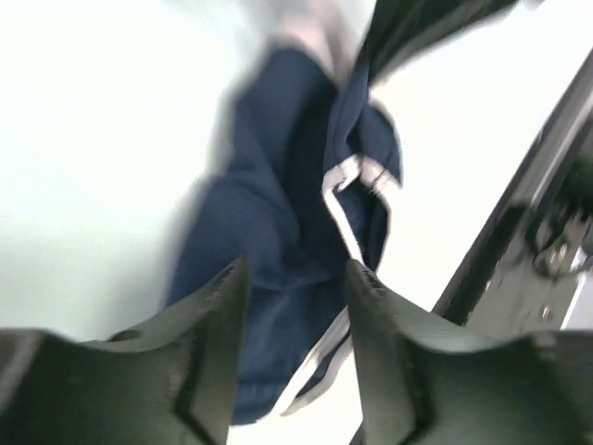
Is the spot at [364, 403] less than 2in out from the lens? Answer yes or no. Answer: No.
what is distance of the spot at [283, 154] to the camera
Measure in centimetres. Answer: 18.7cm.
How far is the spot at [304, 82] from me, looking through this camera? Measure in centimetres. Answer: 19.4cm.
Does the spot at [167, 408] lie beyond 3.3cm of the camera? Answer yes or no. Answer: Yes.
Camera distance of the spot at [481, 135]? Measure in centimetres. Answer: 29.6cm.
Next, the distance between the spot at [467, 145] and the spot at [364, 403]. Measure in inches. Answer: 9.4in.
